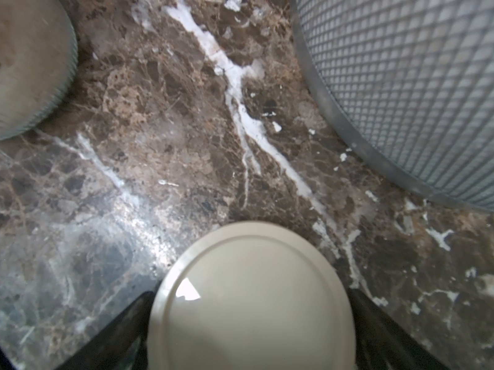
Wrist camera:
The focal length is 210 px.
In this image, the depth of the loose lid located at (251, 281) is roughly 3.4 inches.
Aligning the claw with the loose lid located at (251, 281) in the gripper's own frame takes 0.0 inches left and 0.6 inches up.
